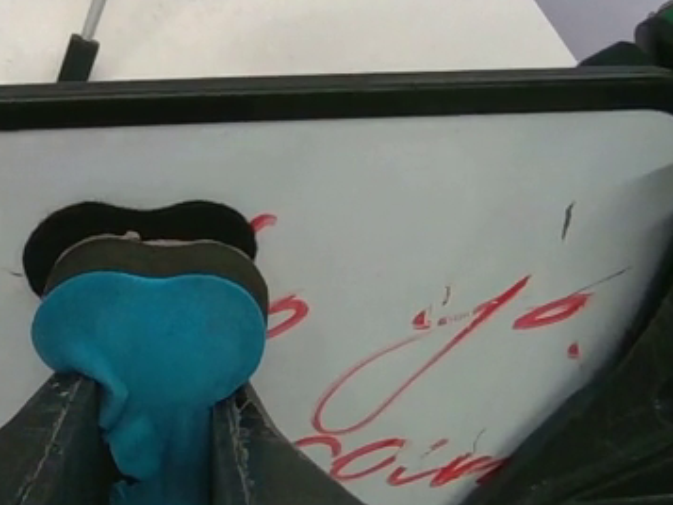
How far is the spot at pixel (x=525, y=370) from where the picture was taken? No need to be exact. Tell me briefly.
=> The depth is 0.17m.
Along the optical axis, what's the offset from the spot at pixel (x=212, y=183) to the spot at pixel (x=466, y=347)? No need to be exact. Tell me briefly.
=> 0.03m behind.
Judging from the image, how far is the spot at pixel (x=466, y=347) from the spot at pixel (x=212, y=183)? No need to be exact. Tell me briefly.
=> Just about 0.06m.
